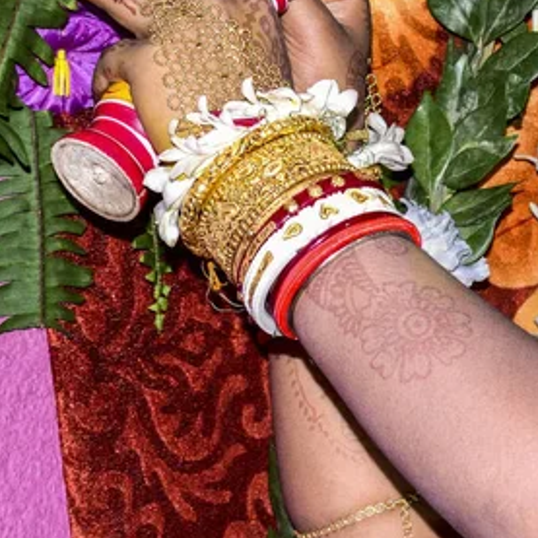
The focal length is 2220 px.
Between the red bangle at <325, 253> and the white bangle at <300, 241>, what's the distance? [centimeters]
1.2 cm
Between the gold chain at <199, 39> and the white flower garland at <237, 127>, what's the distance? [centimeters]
5.5 cm
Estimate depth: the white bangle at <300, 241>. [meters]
0.863 m
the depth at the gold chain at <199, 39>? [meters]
0.944 m
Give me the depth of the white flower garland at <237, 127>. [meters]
0.908 m
